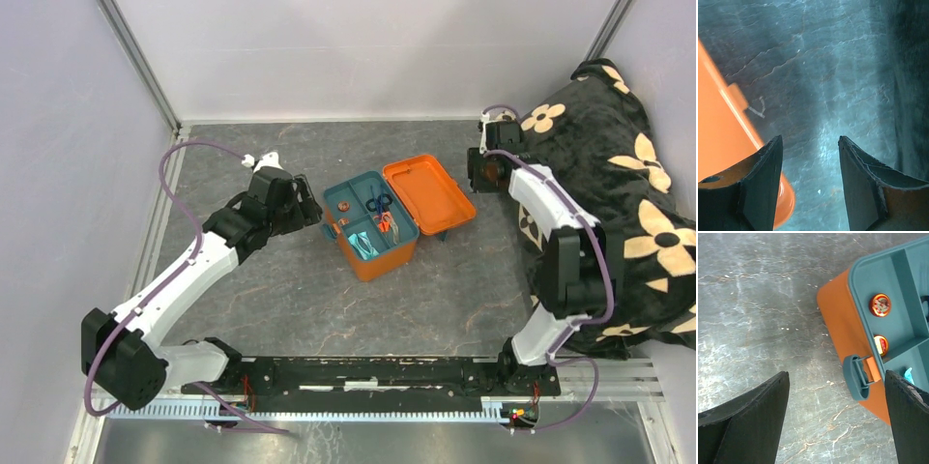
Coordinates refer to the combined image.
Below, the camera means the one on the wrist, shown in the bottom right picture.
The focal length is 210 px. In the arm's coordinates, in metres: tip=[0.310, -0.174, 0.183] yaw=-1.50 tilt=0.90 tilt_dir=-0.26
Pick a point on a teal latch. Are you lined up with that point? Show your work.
Teal latch: at (858, 377)
Where the gripper would land if it went straight down: (792, 356)
Offset right in the image: about 0.046 m
Offset up in the image: about -0.013 m
Image right, in the arm's axes = (cos(yaw), sin(yaw)) = (cos(-1.50), sin(-1.50)) = (0.071, -0.997)
Image up, in the arm's axes = (-sin(yaw), cos(yaw)) = (0.997, 0.071)
Move = offset right * image right + offset up * image up = 0.046 * (0.071, -0.997) + (-0.013) * (0.997, 0.071) = (-0.010, -0.047) m
New position = tip + move = (0.310, -0.174) + (-0.010, -0.047) = (0.300, -0.221) m
Length of the move = sqrt((-0.010)^2 + (-0.047)^2) = 0.048 m
Lined up (within 0.02 m)? 0.048 >= 0.02, so no
